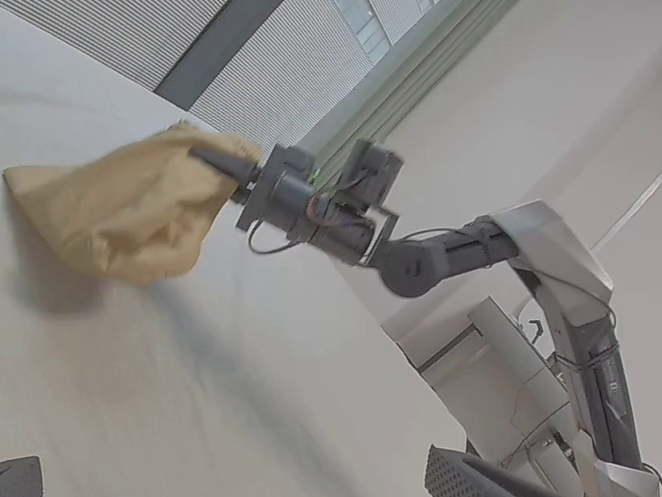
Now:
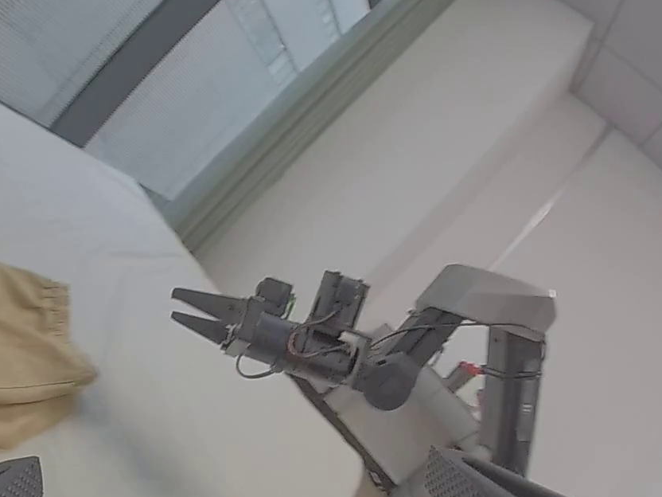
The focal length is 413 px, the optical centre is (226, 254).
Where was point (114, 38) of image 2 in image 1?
[213, 4]
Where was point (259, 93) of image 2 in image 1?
[358, 59]
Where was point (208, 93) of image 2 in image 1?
[308, 59]
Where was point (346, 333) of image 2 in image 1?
moved
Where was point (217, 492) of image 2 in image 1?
[340, 449]
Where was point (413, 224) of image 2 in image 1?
[518, 195]
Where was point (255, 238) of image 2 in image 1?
hidden
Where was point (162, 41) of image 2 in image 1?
[262, 5]
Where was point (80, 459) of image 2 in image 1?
[215, 402]
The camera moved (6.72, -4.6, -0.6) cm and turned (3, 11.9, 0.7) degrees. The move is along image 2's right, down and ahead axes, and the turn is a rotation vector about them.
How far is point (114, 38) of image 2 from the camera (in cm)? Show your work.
Match in image 1: (213, 4)
Lens distortion: too large to triangulate
Depth: about 142.4 cm
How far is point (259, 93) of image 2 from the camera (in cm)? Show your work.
Match in image 1: (358, 59)
Lens distortion: too large to triangulate
Depth: about 201.9 cm
